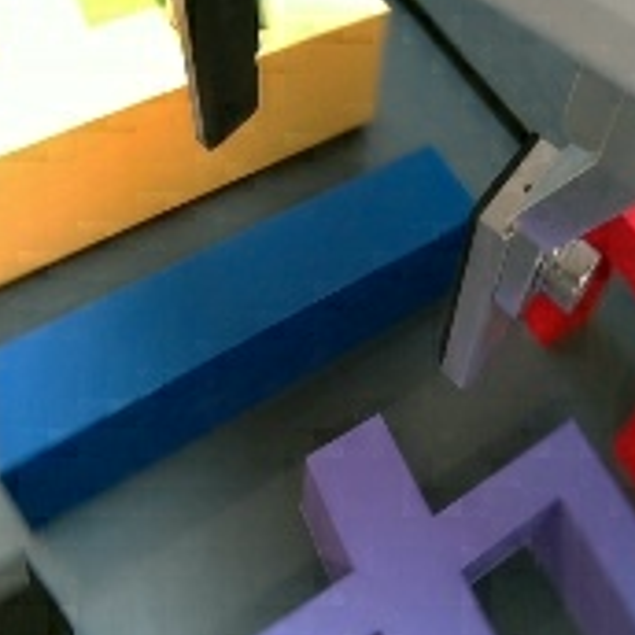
i need the depth for the spot at (363, 153)
31.5 cm

Pick the farther one: the spot at (131, 345) or the spot at (326, 179).
The spot at (326, 179)

Can you tell me which is farther away, the spot at (127, 38) or the spot at (112, 581)?
The spot at (127, 38)

In this photo, does the spot at (53, 116) lie less than 11 cm from the point the shot was taken from? Return a boolean.
False

Estimate how far from the lens the spot at (485, 27) is.
34.4 cm

